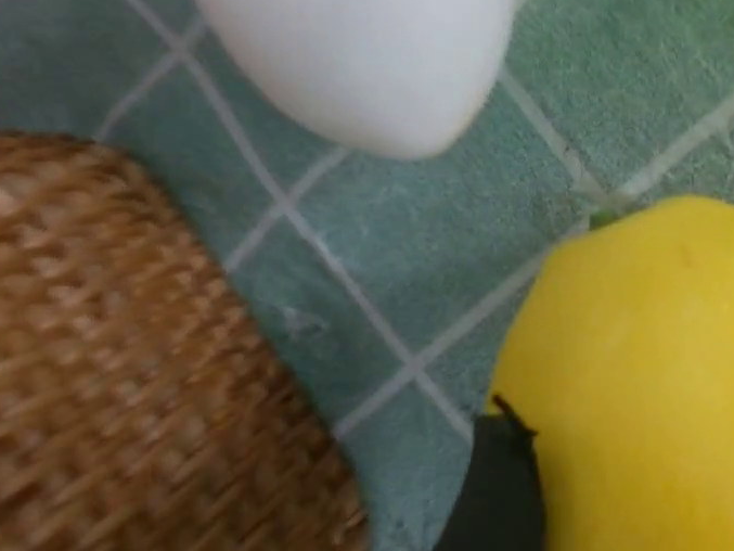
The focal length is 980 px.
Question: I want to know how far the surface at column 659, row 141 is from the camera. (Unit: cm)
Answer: 17.0

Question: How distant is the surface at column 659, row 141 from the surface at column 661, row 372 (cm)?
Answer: 8.1

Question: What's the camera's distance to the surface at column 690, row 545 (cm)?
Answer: 9.3

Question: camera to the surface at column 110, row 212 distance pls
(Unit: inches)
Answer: 7.2

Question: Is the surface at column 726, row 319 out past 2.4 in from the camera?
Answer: Yes.

